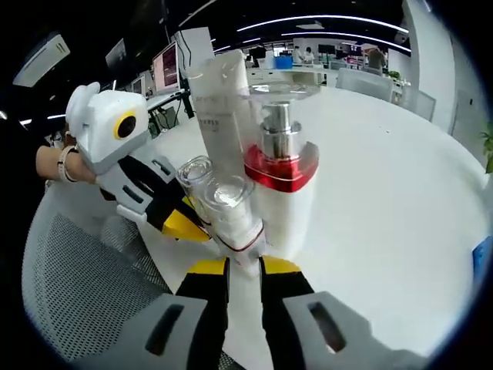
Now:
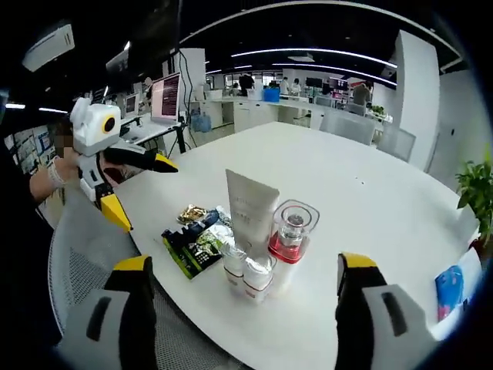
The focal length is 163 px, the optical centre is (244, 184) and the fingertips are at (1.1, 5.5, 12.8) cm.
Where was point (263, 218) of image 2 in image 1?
[232, 108]
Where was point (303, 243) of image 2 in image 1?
[305, 154]
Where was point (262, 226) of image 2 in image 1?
[232, 124]
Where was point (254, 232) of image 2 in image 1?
[226, 141]
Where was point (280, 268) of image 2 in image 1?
[271, 209]
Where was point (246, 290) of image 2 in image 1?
[227, 250]
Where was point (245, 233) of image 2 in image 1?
[216, 153]
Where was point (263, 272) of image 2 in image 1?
[229, 205]
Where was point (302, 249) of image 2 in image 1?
[305, 166]
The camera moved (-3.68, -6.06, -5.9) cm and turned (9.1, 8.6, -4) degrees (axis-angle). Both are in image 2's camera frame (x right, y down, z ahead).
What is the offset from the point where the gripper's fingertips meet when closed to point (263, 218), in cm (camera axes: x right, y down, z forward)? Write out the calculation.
Match in image 1: (232, 108)
Lens distortion: small
Corrected for the turn = (232, 108) rotated by (-9.1, -8.6, 4) degrees = (213, 135)
Shift in y = 135 - 218 = -83 px
Pixels from centre = 135 - 184 = -49 px
Depth = (focal length × move down - pixels from centre × move ahead) / shift = (163 × (-6.06) - (-49) × (-5.9)) / (-83) = (-987.78 - 289.1) / (-83) = -1276.88 / (-83) = 15.4 cm
Right of the camera = (x - centre x) × depth / focal length = (263 - 244) × 15.4 / 163 = 1.8 cm
Down from the camera = (y - centre y) × depth / focal length = (218 - 184) × 15.4 / 163 = 3.2 cm
From the fingertips = (right, down, depth) - fingertips = (1.8, 3.2, 15.4) - (1.1, 5.5, 12.8) = (0.7, -2.3, 2.6) cm
If I closed now, would that point be between the fingertips? no
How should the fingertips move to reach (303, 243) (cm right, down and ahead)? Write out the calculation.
Match in image 1: (305, 154)
Lens distortion: too large to triangulate
Depth ≈ 14.2 cm
Right of the camera ≈ 5.6 cm
Down from the camera ≈ 5.6 cm
From the fingertips = (right, down, depth) - fingertips = (5.6, 5.6, 14.2) - (1.1, 5.5, 12.8) = (4.5, 0.1, 1.4) cm
If I closed now, would that point be between the fingertips? maybe
